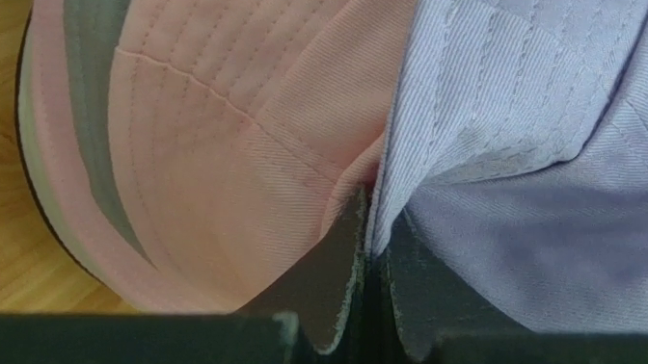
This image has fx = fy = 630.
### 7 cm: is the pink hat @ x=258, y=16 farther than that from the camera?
yes

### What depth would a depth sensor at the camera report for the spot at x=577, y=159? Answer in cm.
I'd say 13.5 cm.

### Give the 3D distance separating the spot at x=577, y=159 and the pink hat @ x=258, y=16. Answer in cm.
It comes to 7.7 cm.

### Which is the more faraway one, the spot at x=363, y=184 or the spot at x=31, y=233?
The spot at x=31, y=233, I'd say.

